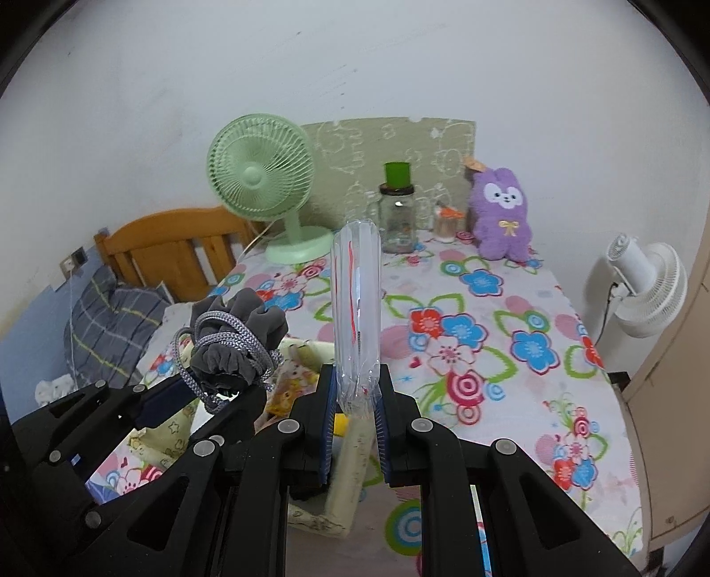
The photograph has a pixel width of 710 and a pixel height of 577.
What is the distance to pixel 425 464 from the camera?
0.221ft

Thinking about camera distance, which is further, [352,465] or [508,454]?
[352,465]

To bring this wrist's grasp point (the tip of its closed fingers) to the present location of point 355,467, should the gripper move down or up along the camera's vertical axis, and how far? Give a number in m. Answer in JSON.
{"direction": "down", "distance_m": 0.072}

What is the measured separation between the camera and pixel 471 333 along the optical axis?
36.3cm

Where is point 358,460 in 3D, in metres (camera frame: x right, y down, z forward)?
(0.004, 0.108, 0.167)

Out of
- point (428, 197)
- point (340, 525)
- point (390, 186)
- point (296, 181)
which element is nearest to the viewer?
point (340, 525)

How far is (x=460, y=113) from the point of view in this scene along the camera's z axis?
470mm

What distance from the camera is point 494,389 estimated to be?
0.936ft

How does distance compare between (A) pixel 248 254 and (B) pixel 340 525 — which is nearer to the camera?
(B) pixel 340 525

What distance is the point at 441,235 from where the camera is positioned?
1.948 ft

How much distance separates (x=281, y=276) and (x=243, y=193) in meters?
0.18

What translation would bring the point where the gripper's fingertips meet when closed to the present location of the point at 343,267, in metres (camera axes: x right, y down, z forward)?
(-0.006, -0.055, 0.006)

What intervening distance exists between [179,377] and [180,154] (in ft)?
2.69

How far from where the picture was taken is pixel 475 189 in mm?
522

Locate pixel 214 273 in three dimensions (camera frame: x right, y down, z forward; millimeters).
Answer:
(-473, -105, 845)

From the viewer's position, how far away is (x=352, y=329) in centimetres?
11.3

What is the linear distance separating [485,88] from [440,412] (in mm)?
650

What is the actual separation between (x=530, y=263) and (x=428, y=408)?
1.392ft

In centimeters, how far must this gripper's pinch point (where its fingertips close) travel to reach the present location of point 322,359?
12.1

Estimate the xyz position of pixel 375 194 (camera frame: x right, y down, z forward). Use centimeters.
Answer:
(5.6, -27.1, 63.8)

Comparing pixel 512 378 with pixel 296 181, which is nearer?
pixel 512 378

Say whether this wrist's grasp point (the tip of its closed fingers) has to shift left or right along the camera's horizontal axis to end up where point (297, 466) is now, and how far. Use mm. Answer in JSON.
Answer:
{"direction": "left", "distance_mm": 17}

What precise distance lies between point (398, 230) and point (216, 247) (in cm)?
57.7

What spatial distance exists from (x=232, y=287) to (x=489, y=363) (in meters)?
0.49

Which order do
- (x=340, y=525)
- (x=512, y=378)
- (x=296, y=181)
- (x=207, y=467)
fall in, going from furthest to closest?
(x=296, y=181) > (x=512, y=378) > (x=340, y=525) > (x=207, y=467)

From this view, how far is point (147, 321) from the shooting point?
753 millimetres

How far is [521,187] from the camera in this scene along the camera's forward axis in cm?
53.9
